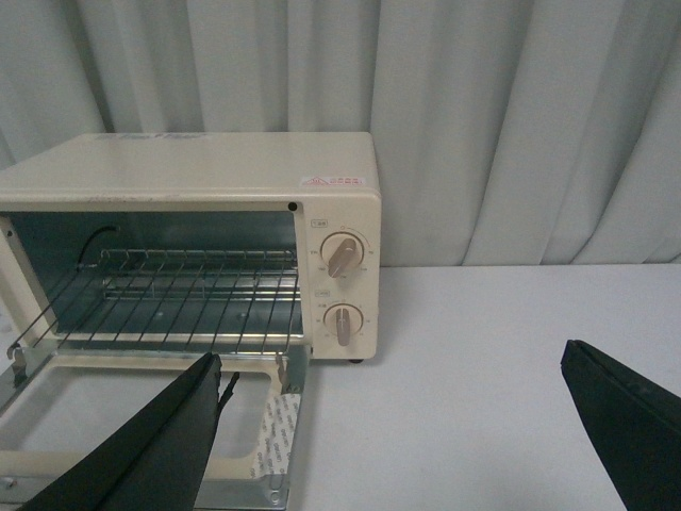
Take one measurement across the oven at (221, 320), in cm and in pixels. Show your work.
Real span: about 34.9 cm
Endpoints: (11, 320), (376, 320)
Span in pixels = 376 - 11 = 365 px
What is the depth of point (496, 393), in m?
0.427
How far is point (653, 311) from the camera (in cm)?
54.2
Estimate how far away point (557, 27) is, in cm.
42.3
